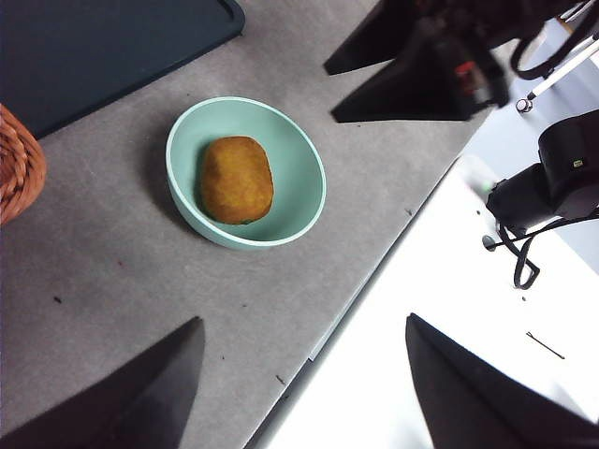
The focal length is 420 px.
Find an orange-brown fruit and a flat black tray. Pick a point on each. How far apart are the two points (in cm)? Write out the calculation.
Orange-brown fruit: pixel (236, 180), depth ≈ 30.9 cm
Flat black tray: pixel (94, 46), depth ≈ 34.4 cm
Offset in the image plane ≈ 16.3 cm
Depth offset = 34.4 − 30.9 = 3.5 cm
Distance = √(offset in the image plane² + depth offset²) = √(16.3² + 3.5²) = 16.7 cm
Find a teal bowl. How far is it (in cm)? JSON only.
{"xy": [305, 158], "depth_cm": 34.7}
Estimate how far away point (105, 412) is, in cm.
7.5
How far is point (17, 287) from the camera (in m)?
0.261
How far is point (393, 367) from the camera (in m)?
0.362
